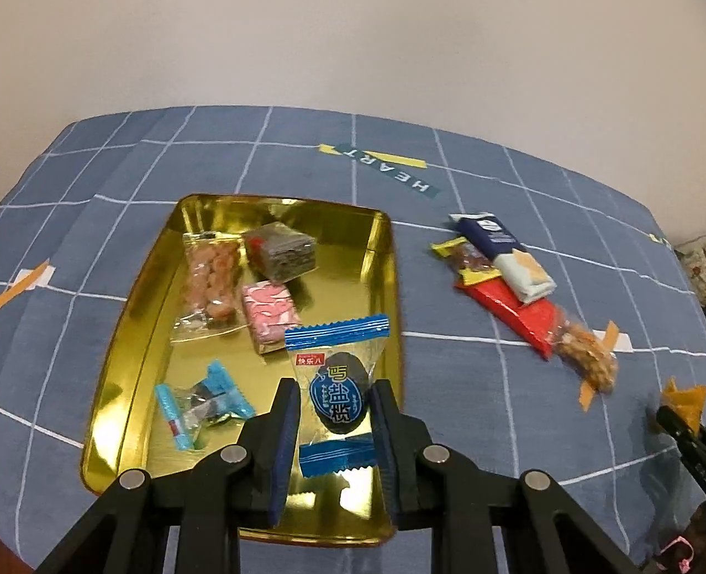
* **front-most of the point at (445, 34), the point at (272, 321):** point at (272, 321)
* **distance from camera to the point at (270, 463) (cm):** 7.6
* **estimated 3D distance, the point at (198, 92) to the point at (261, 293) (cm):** 41.2
